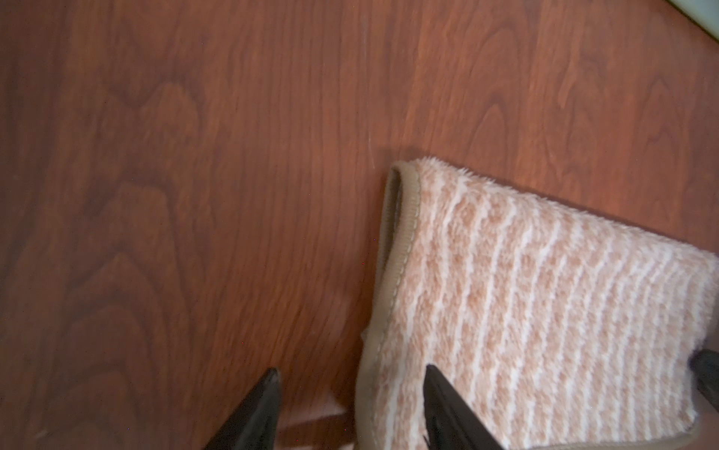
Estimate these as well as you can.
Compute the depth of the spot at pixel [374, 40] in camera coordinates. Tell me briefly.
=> Close to 0.104 metres.
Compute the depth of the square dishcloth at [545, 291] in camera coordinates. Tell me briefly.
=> Close to 0.119 metres.
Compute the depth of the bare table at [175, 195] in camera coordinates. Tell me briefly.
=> Close to 0.084 metres.
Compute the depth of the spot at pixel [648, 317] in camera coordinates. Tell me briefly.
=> Close to 0.147 metres.
